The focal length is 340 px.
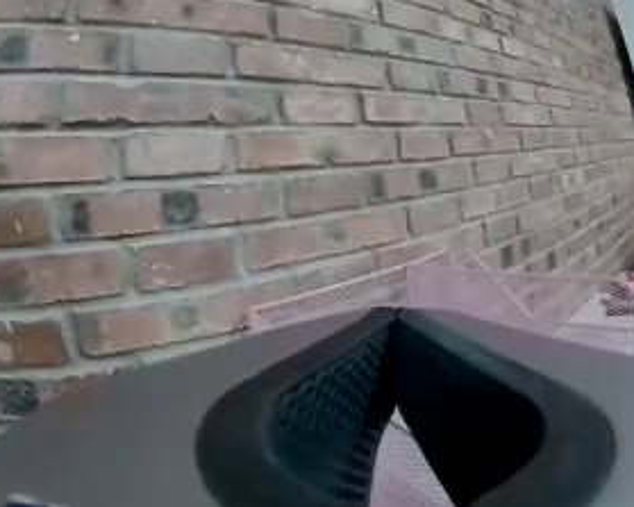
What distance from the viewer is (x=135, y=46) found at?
33.1 centimetres

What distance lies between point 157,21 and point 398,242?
0.431 metres

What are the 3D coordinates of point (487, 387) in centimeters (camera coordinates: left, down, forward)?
(-3.8, 3.4, 7.6)

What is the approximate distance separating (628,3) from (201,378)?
1.971m

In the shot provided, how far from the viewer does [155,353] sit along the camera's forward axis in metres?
0.379

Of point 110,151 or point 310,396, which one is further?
point 110,151

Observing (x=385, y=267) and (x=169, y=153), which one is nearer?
(x=169, y=153)

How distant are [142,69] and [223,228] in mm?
199

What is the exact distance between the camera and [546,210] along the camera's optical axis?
68.6 cm

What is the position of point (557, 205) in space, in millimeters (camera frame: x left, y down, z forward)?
(-584, -85, 711)

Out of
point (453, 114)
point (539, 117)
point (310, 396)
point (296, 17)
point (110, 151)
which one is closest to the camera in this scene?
point (310, 396)

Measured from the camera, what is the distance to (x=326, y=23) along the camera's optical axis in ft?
1.381

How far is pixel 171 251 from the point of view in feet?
1.239

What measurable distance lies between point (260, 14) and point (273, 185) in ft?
0.745

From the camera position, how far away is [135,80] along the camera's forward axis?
0.337m

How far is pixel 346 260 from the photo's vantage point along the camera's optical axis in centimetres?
46.7

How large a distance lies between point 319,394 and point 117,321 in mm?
345

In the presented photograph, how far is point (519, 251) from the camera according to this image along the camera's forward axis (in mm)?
639

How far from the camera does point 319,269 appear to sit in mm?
451

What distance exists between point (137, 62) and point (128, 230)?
7.13 inches

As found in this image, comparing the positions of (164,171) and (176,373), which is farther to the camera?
(164,171)

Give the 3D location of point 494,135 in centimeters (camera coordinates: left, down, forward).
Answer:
(-35.1, -22.3, 59.2)

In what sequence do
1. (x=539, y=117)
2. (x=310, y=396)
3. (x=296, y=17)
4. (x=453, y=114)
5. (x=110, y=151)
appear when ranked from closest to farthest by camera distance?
(x=310, y=396), (x=110, y=151), (x=296, y=17), (x=453, y=114), (x=539, y=117)
